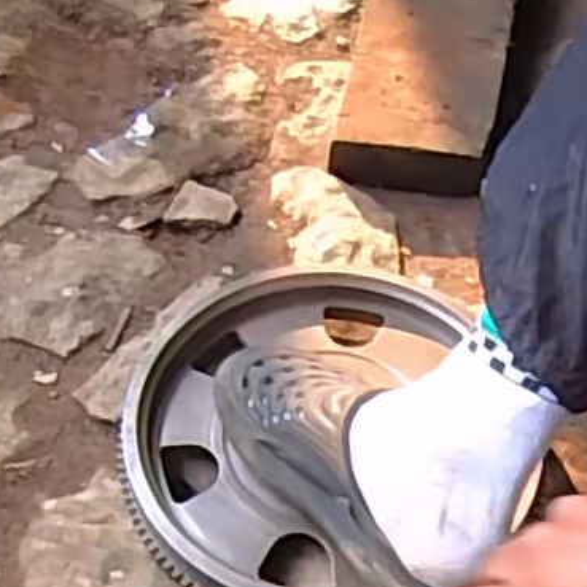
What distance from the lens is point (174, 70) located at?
1.17 m

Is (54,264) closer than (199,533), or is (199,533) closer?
(199,533)

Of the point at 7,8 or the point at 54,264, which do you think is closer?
the point at 54,264

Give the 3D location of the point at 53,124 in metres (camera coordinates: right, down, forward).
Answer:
(-0.270, -0.189, 1.103)

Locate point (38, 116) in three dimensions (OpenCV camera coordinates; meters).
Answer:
(-0.289, -0.200, 1.113)

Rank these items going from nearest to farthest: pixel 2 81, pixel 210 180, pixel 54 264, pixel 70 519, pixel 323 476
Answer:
pixel 323 476 → pixel 70 519 → pixel 54 264 → pixel 210 180 → pixel 2 81

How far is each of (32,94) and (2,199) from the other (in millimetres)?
183

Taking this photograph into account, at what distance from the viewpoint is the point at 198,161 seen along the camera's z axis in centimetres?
106.0

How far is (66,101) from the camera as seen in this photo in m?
1.14

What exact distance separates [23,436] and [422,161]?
1.517 feet

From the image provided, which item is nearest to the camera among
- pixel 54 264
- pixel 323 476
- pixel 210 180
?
pixel 323 476

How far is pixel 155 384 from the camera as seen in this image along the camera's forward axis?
2.622 feet

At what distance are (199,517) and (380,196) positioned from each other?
1.365ft

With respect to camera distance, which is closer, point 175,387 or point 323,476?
point 323,476

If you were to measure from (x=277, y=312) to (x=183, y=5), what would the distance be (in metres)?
0.55

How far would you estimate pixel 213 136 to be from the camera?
1.08 m

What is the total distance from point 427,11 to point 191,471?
22.90 inches

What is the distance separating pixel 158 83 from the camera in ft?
3.79

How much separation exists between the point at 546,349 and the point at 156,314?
421 mm

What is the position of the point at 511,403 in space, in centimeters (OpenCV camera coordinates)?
(12.8, 6.4, 60.7)

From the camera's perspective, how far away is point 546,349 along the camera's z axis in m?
0.59

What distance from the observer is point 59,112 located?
112.3 centimetres

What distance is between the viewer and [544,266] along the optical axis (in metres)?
0.59
